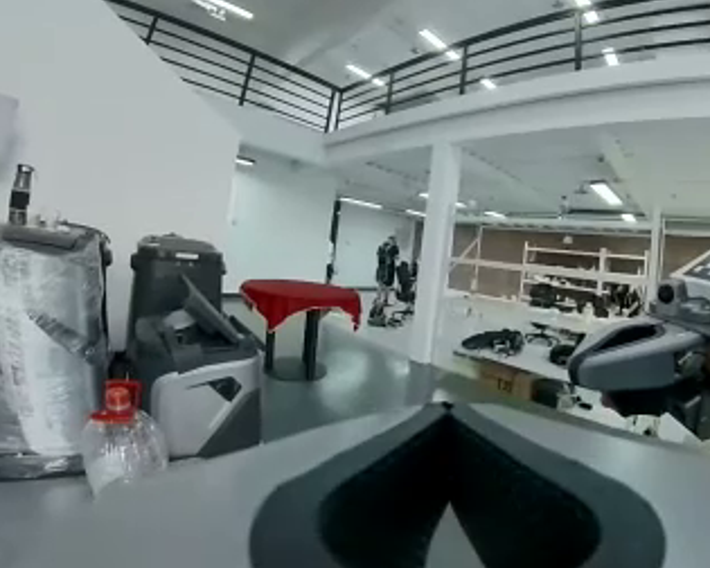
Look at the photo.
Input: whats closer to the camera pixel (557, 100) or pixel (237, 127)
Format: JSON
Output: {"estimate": "pixel (557, 100)"}
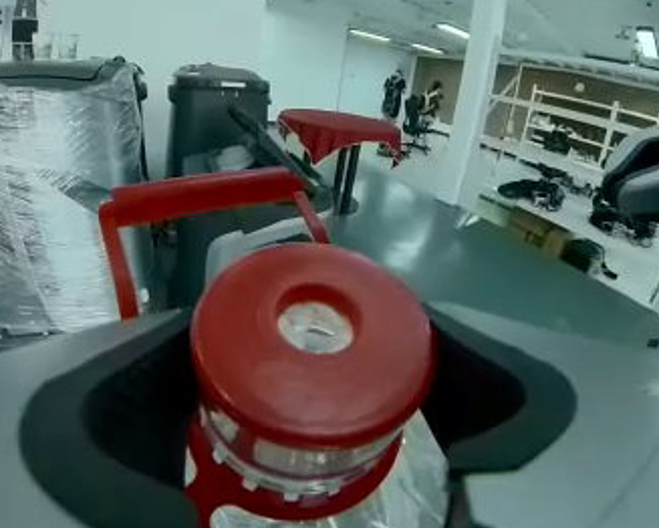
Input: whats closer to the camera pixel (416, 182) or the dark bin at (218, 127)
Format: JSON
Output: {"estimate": "dark bin at (218, 127)"}
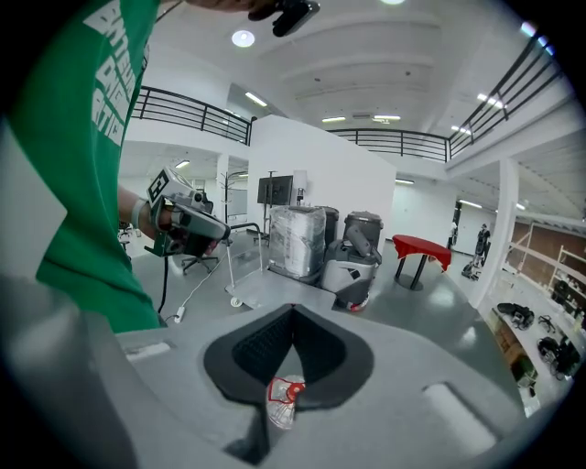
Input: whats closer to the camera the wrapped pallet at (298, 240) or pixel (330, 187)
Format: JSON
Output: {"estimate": "wrapped pallet at (298, 240)"}
